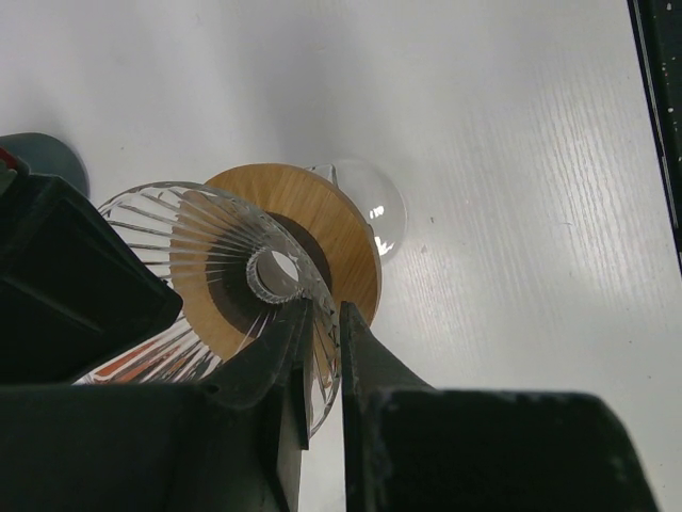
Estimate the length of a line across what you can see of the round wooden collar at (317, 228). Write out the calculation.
Actual span ≈ 7.2 cm
Endpoints: (249, 164), (380, 287)
Apparent span = √((380 − 249)² + (287 − 164)²) = 180 px
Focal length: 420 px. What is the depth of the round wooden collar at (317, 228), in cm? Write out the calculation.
Depth = focal length × actual span / apparent span = 420 × 7.2 / 180 = 16.8 cm
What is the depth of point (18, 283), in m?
0.097
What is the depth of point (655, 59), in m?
0.245
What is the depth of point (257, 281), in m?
0.192
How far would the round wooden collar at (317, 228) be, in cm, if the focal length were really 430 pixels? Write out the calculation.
Depth = focal length × actual span / apparent span = 430 × 7.2 / 180 = 17.2 cm
